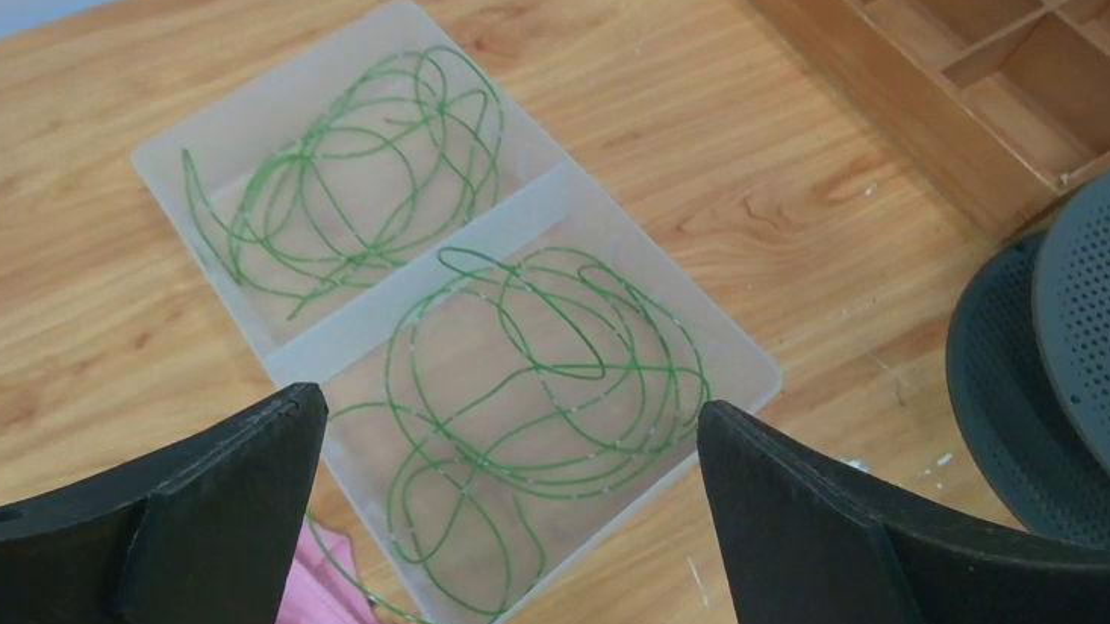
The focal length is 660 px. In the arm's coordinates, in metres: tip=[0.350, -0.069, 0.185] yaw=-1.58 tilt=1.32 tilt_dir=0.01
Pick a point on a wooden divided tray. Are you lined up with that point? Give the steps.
Wooden divided tray: at (980, 47)
Going straight down, the gripper lands at: (539, 526)
Offset right in the image ≈ 0.239 m
Offset up in the image ≈ 0.241 m
Image right, in the arm's axes = (cos(yaw), sin(yaw)) = (cos(-1.58), sin(-1.58)) = (-0.009, -1.000)
Image up, in the arm's axes = (-sin(yaw), cos(yaw)) = (1.000, -0.009)
Move = offset right × image right + offset up × image up = 0.239 × (-0.009, -1.000) + 0.241 × (1.000, -0.009) = (0.239, -0.241) m
Target = tip + move = (0.350, -0.069) + (0.239, -0.241) = (0.589, -0.310) m
Length of the move = √(0.239² + (-0.241)²) = 0.339 m
Lined up (within 0.02 m)? 0.339 ≥ 0.02, so no
